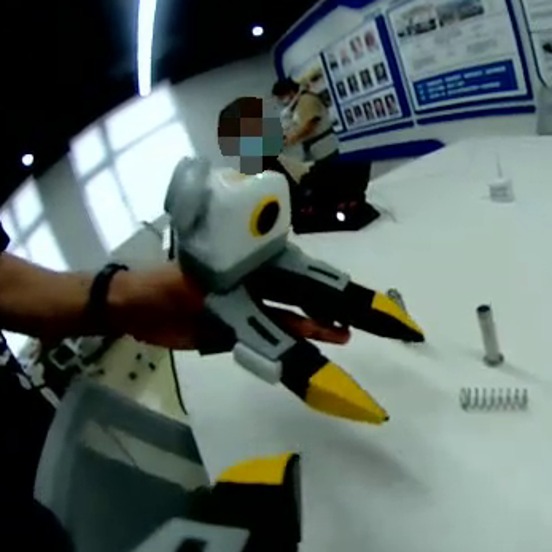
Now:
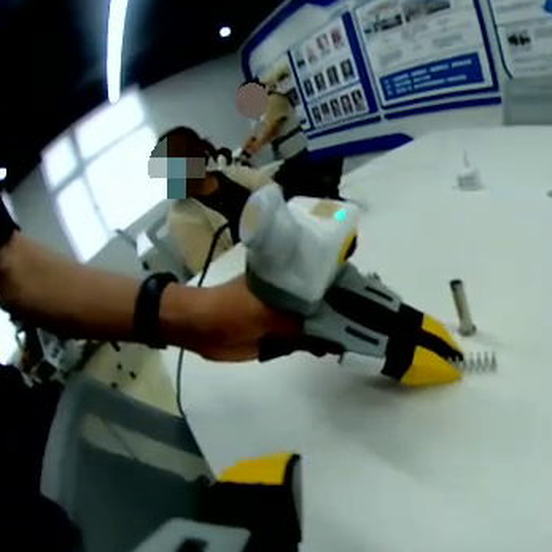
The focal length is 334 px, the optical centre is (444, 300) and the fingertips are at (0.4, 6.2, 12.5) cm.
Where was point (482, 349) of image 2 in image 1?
[513, 384]
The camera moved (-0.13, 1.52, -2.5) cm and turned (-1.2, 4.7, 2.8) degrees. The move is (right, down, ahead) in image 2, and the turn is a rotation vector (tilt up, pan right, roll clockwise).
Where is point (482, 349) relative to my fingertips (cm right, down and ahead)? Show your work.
In image 1: (513, 384)
Lens distortion: too large to triangulate
Estimated depth: about 29.1 cm
Right of the camera = (x - centre x) * depth / focal length = (482 - 444) * 29.1 / 334 = 3.3 cm
Down from the camera = (y - centre y) * depth / focal length = (349 - 300) * 29.1 / 334 = 4.3 cm
Offset = (right, down, depth) - fingertips = (3.3, 4.3, 29.1) - (0.4, 6.2, 12.5) = (2.9, -1.9, 16.6) cm
Between the fingers? no
